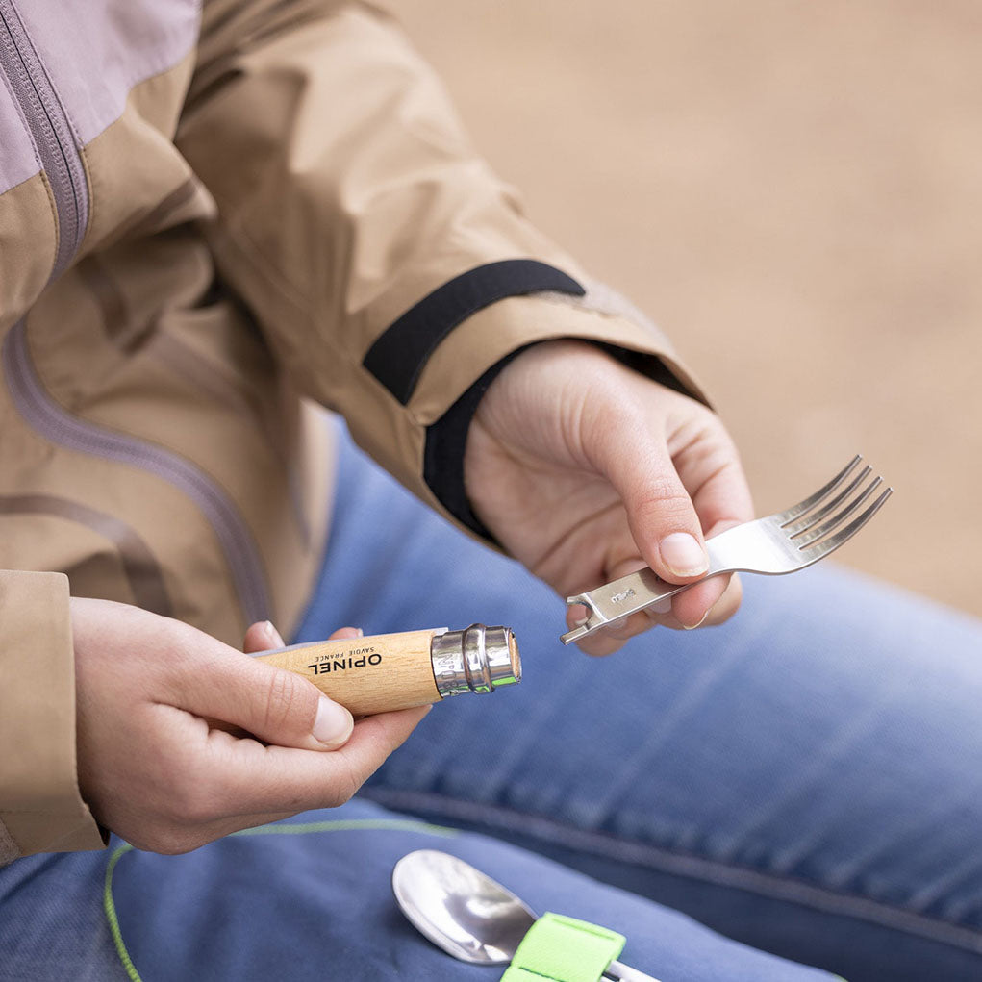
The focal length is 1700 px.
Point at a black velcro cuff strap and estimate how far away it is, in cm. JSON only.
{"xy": [452, 313], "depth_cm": 63.3}
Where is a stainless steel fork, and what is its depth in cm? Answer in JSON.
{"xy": [748, 549], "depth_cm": 58.9}
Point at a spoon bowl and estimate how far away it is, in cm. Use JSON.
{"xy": [460, 907], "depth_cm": 57.3}
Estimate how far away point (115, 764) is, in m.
0.52
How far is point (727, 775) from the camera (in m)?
0.68
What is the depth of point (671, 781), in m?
0.68
